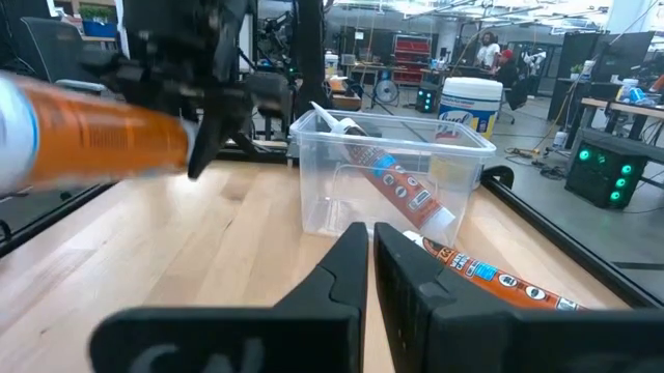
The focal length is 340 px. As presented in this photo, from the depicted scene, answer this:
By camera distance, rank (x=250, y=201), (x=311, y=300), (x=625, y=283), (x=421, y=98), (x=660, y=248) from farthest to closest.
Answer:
(x=421, y=98)
(x=660, y=248)
(x=250, y=201)
(x=625, y=283)
(x=311, y=300)

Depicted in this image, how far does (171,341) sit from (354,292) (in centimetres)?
3.5

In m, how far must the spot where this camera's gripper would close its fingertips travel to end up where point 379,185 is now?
0.31

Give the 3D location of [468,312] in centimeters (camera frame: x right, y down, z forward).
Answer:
(2.3, 2.1, 5.6)

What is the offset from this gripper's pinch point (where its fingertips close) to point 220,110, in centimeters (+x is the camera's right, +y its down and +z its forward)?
(-10.3, -8.3, 17.2)

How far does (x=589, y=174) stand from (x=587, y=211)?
32.6cm

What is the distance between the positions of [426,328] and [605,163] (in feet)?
9.80

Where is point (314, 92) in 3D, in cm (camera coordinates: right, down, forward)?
(-3.1, -18.9, 67.1)

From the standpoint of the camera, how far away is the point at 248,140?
0.74m

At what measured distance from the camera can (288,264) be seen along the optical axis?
404mm

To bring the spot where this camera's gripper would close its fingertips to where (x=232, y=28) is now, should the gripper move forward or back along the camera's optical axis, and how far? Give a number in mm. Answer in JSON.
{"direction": "forward", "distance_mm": 194}

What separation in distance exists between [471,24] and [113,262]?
15.714ft

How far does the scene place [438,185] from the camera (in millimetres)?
406

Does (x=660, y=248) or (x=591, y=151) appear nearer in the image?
(x=660, y=248)

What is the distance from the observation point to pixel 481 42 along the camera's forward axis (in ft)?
13.78

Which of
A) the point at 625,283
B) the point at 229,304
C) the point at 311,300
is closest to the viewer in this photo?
the point at 311,300

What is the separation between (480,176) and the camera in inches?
27.35

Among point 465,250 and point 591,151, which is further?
point 591,151

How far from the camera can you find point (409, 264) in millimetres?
76

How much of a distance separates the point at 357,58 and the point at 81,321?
4.33 m

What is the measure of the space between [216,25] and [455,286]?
28.3cm

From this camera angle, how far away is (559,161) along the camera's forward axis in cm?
300.4

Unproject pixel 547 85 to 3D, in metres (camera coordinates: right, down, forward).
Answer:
(2.720, -1.276, 4.177)

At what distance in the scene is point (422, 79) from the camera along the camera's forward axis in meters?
4.35

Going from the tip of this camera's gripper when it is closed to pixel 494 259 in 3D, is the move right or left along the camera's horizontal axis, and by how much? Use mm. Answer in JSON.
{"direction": "right", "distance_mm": 210}

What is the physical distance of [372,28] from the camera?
4.17 meters

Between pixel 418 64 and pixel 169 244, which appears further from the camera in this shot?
pixel 418 64
